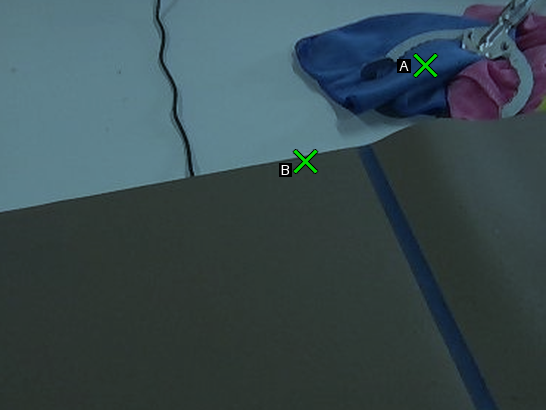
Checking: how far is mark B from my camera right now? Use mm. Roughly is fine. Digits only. 455
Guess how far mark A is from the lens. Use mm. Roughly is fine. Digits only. 644
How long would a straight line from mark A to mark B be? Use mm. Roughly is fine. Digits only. 248
